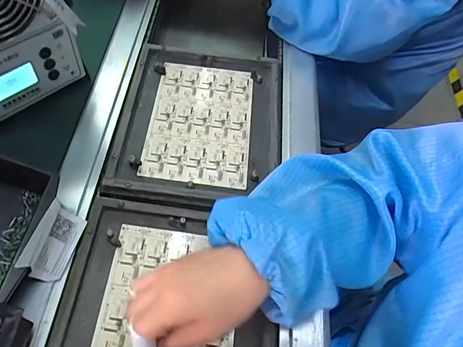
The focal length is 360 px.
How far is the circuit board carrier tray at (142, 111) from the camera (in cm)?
45.7
